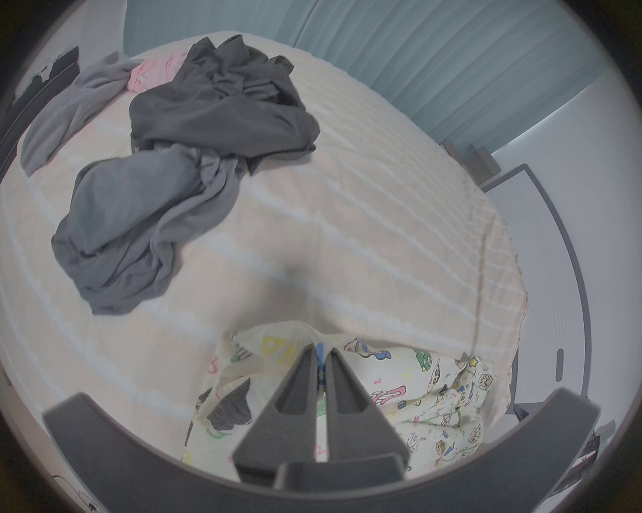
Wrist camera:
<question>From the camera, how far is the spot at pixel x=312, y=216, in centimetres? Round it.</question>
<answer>21 centimetres</answer>
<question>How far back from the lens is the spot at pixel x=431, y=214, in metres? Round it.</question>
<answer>0.38 metres</answer>
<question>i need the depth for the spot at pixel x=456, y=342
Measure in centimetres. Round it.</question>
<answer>27 centimetres</answer>
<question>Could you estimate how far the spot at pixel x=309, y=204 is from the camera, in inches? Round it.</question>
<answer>9 inches</answer>
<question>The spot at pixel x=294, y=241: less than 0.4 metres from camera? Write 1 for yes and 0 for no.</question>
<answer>1</answer>
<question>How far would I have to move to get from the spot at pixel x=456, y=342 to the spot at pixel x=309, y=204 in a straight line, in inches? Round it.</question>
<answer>15 inches</answer>
